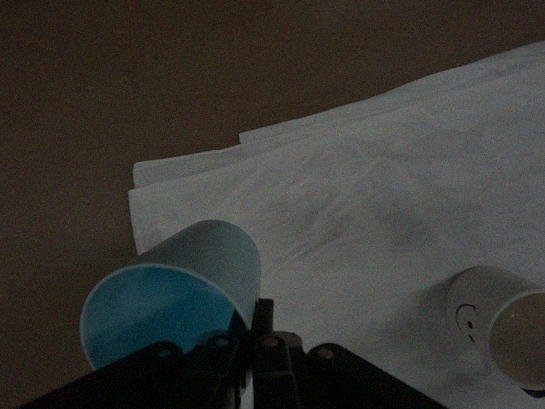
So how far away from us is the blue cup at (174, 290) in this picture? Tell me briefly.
Depth: 20.7 centimetres.
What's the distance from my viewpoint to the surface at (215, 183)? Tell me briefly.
Somewhere near 35.5 centimetres.
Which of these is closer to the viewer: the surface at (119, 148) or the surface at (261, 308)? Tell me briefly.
The surface at (261, 308) sits closer.
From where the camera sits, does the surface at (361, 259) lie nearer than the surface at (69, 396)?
No.
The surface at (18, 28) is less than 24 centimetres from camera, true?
No.
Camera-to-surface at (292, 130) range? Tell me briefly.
Depth: 35.7 centimetres.
